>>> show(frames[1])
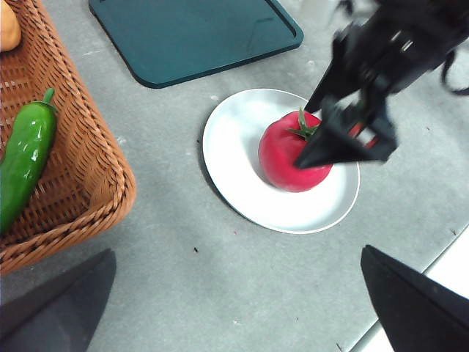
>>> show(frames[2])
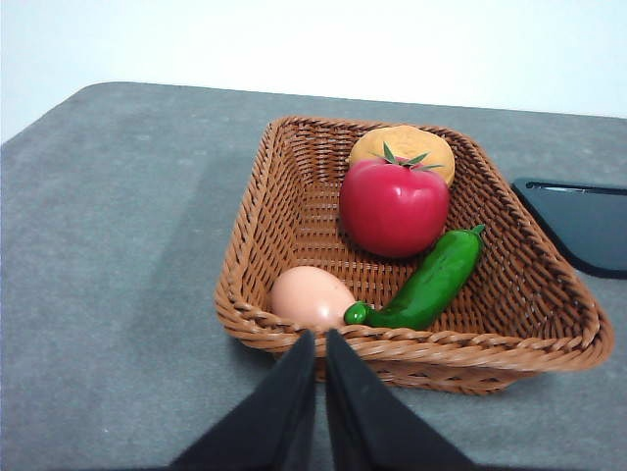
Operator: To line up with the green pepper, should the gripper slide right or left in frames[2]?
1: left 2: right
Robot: 2
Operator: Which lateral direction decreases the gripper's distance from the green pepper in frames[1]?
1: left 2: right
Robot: 1
